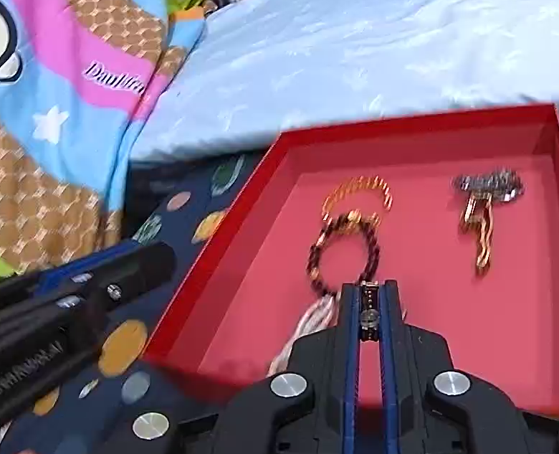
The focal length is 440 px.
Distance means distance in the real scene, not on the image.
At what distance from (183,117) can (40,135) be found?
218 mm

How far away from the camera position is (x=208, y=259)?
1.028ft

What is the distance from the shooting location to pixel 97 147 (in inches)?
21.99

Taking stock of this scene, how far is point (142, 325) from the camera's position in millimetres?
359

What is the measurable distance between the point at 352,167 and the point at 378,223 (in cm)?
8.0

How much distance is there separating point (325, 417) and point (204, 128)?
1.523 feet

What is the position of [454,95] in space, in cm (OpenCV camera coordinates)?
(15.4, -11.8, 36.1)

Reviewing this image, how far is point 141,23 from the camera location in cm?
71.3

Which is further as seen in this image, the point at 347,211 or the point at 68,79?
the point at 68,79

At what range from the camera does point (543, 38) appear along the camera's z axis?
388 mm

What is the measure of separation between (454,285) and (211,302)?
167 millimetres

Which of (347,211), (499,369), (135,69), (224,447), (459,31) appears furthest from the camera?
(135,69)

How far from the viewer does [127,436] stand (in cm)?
7.1

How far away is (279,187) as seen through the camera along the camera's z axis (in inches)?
15.55

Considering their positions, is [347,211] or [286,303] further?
[347,211]

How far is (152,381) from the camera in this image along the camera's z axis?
308mm

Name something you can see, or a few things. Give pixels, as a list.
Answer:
- small ring [370, 317]
- dark bead bracelet [345, 256]

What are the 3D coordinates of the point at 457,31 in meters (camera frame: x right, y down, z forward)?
(0.207, -0.234, 0.463)
